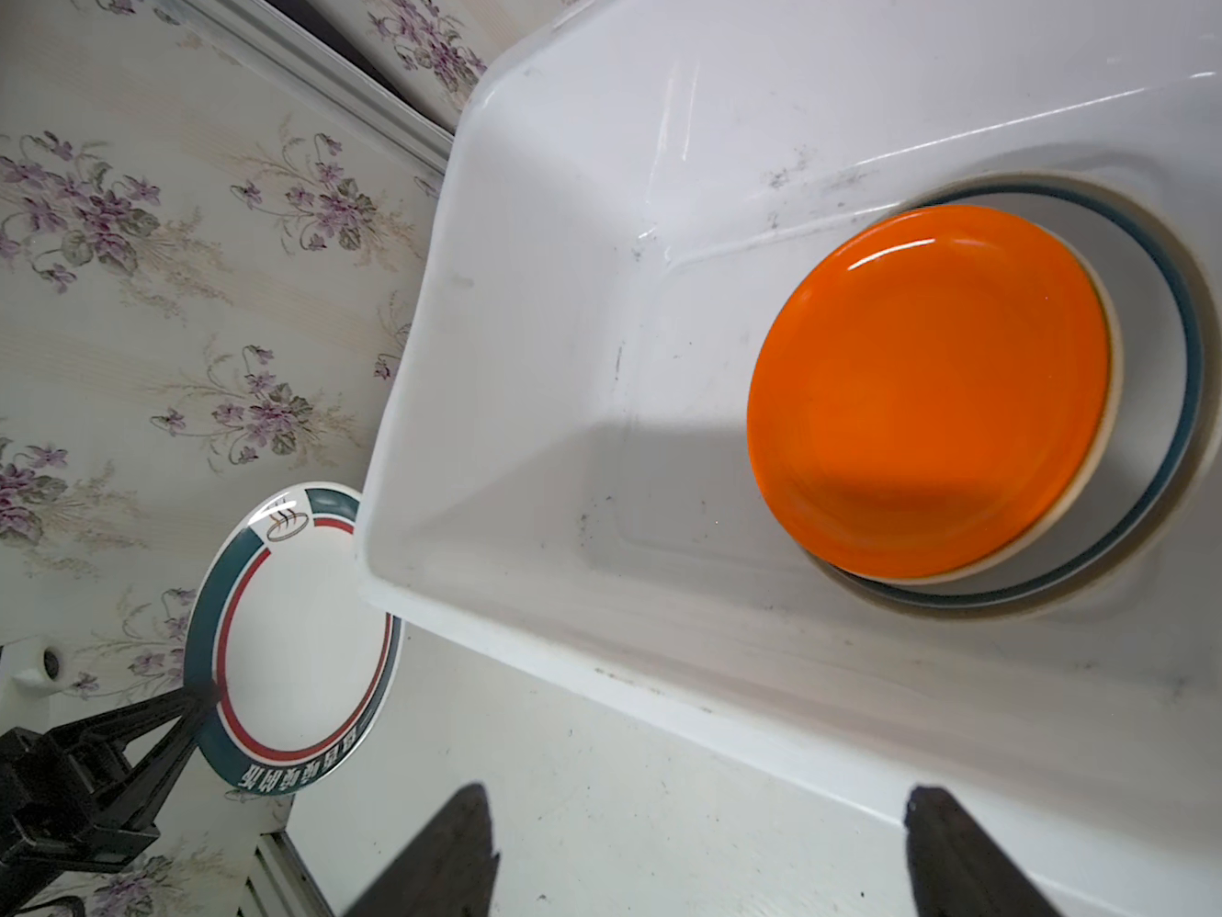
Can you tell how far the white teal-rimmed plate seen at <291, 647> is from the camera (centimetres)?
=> 41.0 centimetres
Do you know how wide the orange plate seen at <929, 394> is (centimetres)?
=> 15.2 centimetres
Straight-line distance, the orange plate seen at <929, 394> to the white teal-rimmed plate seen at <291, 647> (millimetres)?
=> 418 millimetres
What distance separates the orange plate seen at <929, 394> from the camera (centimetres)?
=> 26.3 centimetres
